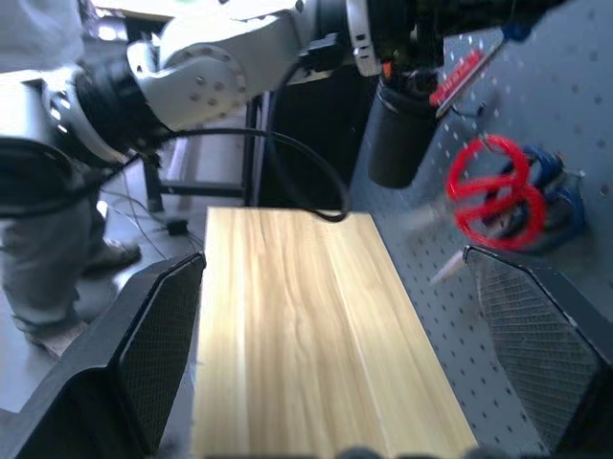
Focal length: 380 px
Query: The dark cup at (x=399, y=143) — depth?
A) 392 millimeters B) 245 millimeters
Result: A
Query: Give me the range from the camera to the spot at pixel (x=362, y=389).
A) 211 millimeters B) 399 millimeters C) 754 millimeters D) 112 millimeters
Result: B
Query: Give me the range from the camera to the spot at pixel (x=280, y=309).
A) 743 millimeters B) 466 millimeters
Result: B
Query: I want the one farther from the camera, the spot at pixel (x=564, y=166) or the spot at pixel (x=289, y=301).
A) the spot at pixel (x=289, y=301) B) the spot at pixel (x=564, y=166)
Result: A
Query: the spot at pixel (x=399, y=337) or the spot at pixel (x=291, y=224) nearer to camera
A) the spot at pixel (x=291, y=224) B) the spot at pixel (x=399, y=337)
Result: B
